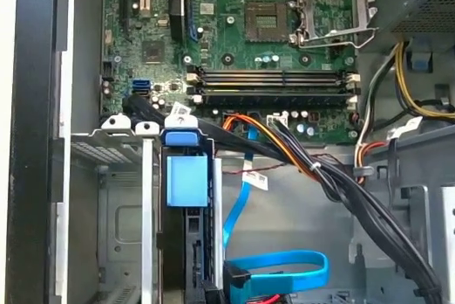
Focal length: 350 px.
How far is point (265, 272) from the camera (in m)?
0.321
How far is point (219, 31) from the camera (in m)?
0.333
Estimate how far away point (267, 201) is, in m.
0.339
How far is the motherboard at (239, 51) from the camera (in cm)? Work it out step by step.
True span ≈ 24.1 cm
Opposite edges: (104, 51), (354, 51)
Span in the image = 354 − 104 = 250 px
Depth = focal length × true span / span in the image = 350 × 24.1 / 250 = 33.7 cm
